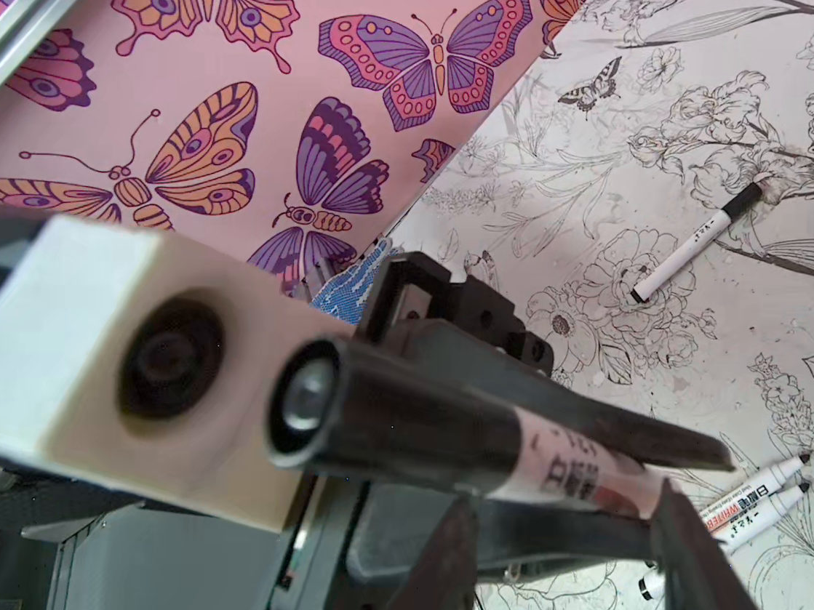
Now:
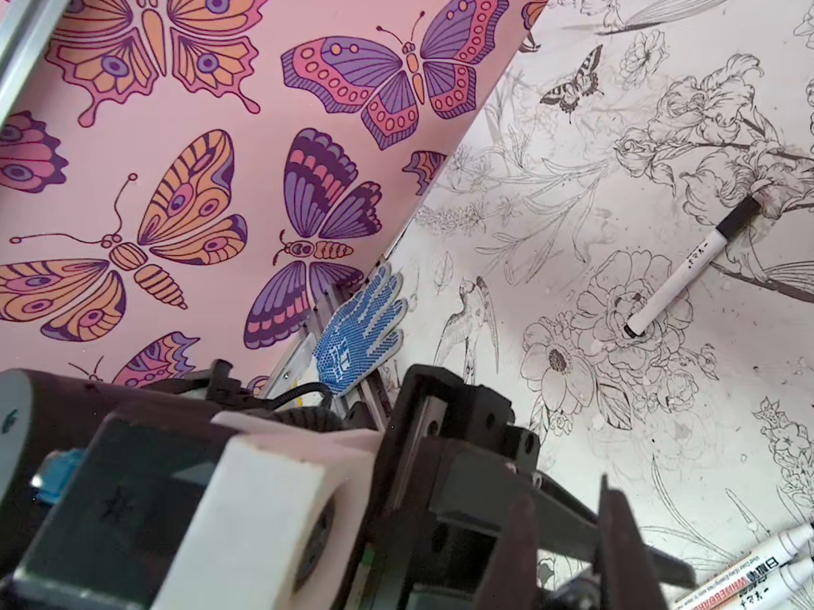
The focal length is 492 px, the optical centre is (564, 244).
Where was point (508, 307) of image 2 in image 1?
[513, 278]
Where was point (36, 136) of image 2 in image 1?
[72, 55]
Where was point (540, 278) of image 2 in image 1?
[548, 252]
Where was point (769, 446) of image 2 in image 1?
[761, 394]
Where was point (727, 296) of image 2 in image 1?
[728, 268]
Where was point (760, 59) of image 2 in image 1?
[766, 75]
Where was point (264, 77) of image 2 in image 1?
[300, 40]
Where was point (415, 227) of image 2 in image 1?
[420, 207]
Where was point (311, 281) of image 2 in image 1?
[306, 250]
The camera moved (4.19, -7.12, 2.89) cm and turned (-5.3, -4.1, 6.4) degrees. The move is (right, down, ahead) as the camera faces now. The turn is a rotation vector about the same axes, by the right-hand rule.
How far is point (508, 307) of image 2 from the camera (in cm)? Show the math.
Match in image 1: (513, 278)
Lens distortion: small
Corrected for the turn = (513, 278) rotated by (5.3, 4.1, -6.4) degrees = (550, 236)
Shift in y = 236 - 307 = -71 px
Pixels from centre = 236 - 244 = -8 px
Depth = (focal length × move down - pixels from centre × move ahead) / shift = (492 × (-7.12) - (-8) × 2.89) / (-71) = (-3503.04 - (-23.12)) / (-71) = -3479.92 / (-71) = 49.0 cm
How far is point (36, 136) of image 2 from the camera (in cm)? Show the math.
Match in image 1: (72, 55)
Lens distortion: small, but non-square pixels can throw off triangulation
Depth ≈ 48.7 cm
